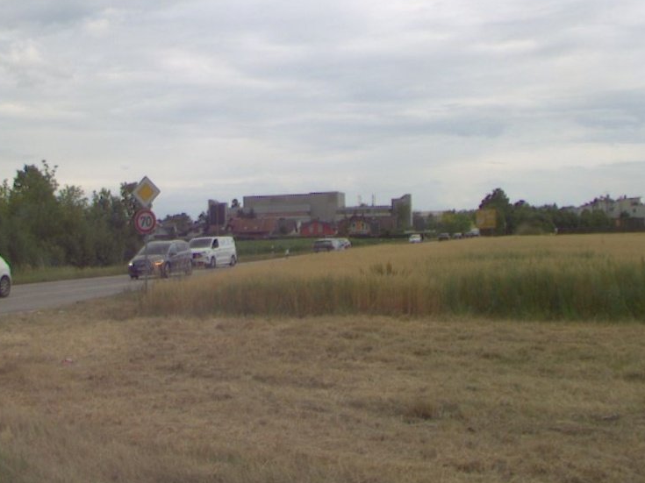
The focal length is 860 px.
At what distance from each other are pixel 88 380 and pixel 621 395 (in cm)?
563

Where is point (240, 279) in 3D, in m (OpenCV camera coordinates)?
(-1.86, 0.80, 19.19)

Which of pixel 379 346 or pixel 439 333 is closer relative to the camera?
pixel 379 346

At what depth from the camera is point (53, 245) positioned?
5527 centimetres

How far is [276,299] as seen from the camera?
57.4 feet

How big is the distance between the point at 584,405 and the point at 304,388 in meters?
2.73

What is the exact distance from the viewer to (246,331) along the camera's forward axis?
14.2m

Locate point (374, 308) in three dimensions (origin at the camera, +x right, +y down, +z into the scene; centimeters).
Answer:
(93, 124, 1681)

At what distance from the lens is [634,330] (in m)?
14.6

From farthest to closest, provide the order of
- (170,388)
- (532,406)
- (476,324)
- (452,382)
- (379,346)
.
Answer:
(476,324) → (379,346) → (452,382) → (170,388) → (532,406)

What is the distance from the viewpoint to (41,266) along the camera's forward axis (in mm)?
43171

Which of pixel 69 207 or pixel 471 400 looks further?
pixel 69 207

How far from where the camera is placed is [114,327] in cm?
1466

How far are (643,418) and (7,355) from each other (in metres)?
7.79

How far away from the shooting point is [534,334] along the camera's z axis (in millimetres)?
13960

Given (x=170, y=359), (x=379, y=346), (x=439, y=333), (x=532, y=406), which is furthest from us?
(x=439, y=333)

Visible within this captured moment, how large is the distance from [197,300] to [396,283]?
176 inches

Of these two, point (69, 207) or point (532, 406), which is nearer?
point (532, 406)

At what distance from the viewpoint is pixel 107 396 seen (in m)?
8.73

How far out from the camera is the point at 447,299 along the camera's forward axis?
1680 cm

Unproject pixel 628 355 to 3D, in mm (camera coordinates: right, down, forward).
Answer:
(3976, 1450, 12217)

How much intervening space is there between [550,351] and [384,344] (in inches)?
87.9

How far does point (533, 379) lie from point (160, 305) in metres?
9.71
